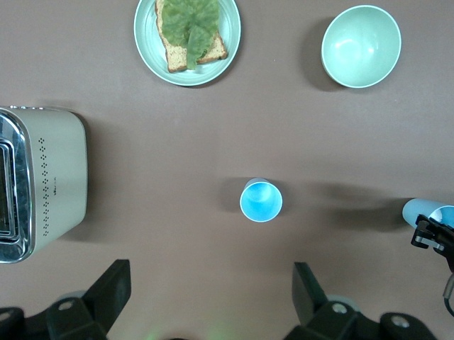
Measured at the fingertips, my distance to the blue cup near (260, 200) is 421 millimetres.
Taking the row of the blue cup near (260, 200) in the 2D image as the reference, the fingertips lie below it.
